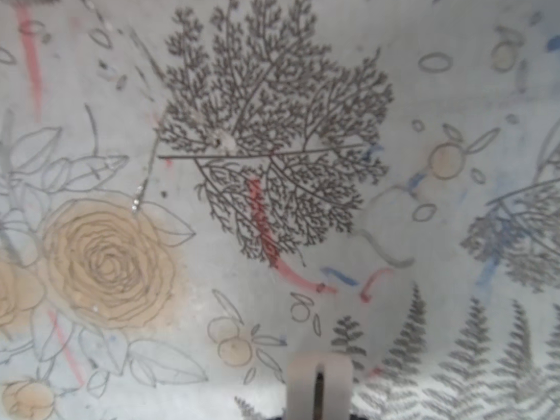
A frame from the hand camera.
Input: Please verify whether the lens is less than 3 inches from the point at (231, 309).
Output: no
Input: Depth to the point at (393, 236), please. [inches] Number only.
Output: 3.7
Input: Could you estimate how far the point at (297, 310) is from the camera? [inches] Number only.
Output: 4.0
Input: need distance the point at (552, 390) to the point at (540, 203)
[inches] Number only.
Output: 2.4
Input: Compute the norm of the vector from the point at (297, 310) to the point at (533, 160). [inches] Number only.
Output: 3.0
